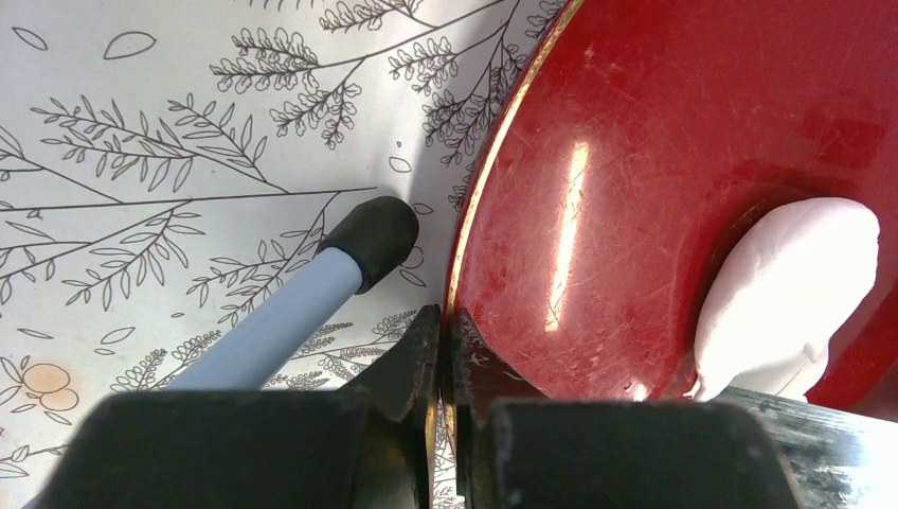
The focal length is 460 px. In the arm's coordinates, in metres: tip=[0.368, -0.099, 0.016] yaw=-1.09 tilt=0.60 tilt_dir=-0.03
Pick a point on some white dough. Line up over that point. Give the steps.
White dough: at (793, 283)
Spot straight below the gripper: (441, 312)
Error right in the image ≈ 0.139 m
Error up in the image ≈ -0.001 m
Image right, in the arm's axes = (cos(yaw), sin(yaw)) = (cos(-1.09), sin(-1.09)) = (0.462, -0.887)
Image up, in the arm's axes = (-sin(yaw), cos(yaw)) = (0.887, 0.462)
Move = error right × image right + error up × image up = 0.139 × (0.462, -0.887) + (-0.001) × (0.887, 0.462) = (0.063, -0.124) m
New position = tip + move = (0.368, -0.099) + (0.063, -0.124) = (0.431, -0.223) m
Distance to move = √(0.063² + (-0.124)²) = 0.139 m
Already lined up (within 0.02 m)? 0.139 ≥ 0.02, so no
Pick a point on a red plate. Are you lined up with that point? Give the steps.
Red plate: at (702, 111)
Spot straight below the gripper: (441, 312)
Error right in the image ≈ 0.088 m
Error up in the image ≈ 0.063 m
Image right, in the arm's axes = (cos(yaw), sin(yaw)) = (cos(-1.09), sin(-1.09)) = (0.462, -0.887)
Image up, in the arm's axes = (-sin(yaw), cos(yaw)) = (0.887, 0.462)
Move = error right × image right + error up × image up = 0.088 × (0.462, -0.887) + 0.063 × (0.887, 0.462) = (0.097, -0.049) m
New position = tip + move = (0.368, -0.099) + (0.097, -0.049) = (0.465, -0.148) m
Distance to move = √(0.097² + (-0.049)²) = 0.109 m
Lined up (within 0.02 m)? 0.109 ≥ 0.02, so no
